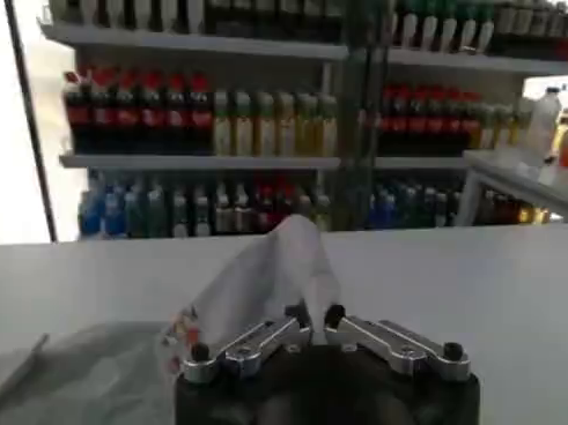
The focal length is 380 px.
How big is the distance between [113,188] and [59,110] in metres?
0.631

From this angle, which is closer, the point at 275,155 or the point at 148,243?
the point at 148,243

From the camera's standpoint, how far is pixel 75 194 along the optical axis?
5.861ft

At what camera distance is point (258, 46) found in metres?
1.142

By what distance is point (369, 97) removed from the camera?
3.762 feet

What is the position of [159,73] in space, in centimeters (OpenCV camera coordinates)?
(-42.5, -47.4, 130.1)

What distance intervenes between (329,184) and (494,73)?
3.288 feet

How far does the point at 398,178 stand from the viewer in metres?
1.586

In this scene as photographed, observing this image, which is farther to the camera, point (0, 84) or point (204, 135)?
point (0, 84)

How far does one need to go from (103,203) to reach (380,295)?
109.1 centimetres

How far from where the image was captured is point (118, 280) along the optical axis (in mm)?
424

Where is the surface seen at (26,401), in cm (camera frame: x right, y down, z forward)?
(-18.5, 13.6, 27.4)

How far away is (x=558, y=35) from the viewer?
1376 mm

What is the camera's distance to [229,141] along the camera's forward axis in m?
1.240

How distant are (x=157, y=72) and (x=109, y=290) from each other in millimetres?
1106

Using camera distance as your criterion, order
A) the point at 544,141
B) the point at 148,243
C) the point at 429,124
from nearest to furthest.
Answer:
1. the point at 148,243
2. the point at 544,141
3. the point at 429,124

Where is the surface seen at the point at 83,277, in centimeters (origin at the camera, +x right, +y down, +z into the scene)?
(-22.2, 7.3, 42.4)

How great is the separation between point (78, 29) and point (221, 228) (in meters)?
0.710

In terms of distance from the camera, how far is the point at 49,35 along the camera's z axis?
1.057 m

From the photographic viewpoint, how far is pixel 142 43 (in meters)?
1.092

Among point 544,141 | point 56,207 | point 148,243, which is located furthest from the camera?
point 56,207

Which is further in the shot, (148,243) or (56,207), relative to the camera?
(56,207)

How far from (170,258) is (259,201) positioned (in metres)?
0.854
